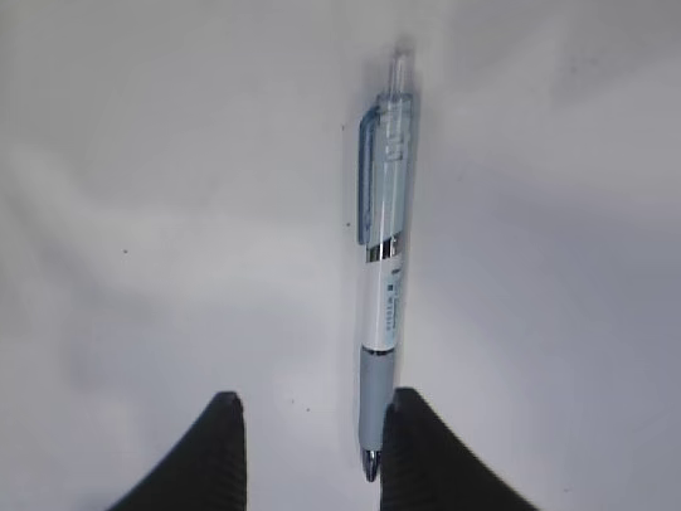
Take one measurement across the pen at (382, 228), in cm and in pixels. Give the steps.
Physical span ≈ 13.8 cm
Opposite edges: (375, 476), (387, 90)
Span in the image = √((387 - 375)² + (476 - 90)²) = 386 px
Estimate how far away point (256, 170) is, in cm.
20.8
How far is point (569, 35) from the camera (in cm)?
17.4
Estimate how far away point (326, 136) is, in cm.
19.9
